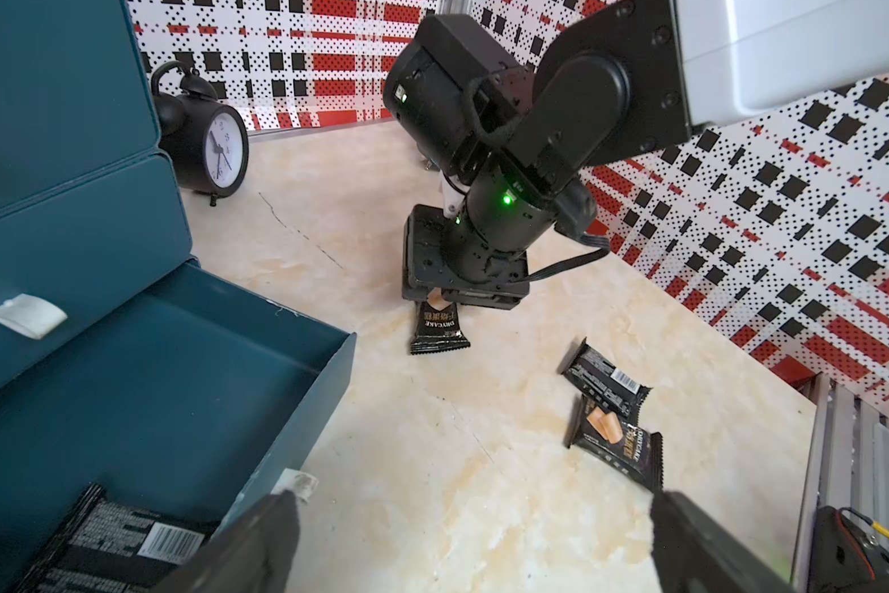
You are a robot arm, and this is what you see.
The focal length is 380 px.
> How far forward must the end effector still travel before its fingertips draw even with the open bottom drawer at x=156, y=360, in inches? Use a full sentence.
Counting only the direction the gripper points, the open bottom drawer at x=156, y=360 is ahead of the jaw tips by 6.7 in.
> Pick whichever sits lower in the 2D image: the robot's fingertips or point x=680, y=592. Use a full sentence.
In the 2D image, point x=680, y=592 appears lower than the robot's fingertips.
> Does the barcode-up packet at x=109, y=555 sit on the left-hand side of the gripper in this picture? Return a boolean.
true
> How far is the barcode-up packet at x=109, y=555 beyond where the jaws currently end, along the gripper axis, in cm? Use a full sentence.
For the fingertips to be even with the barcode-up packet at x=109, y=555, the arm must advance 5.8 cm.
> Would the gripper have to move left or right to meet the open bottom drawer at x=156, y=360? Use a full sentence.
In the photo, the open bottom drawer at x=156, y=360 is found to the left of the gripper.
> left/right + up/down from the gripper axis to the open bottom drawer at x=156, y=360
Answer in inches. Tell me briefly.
It's 9.1 in to the left and 3.1 in down.
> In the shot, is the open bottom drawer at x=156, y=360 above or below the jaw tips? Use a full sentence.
The open bottom drawer at x=156, y=360 appears above the jaw tips in the shot.
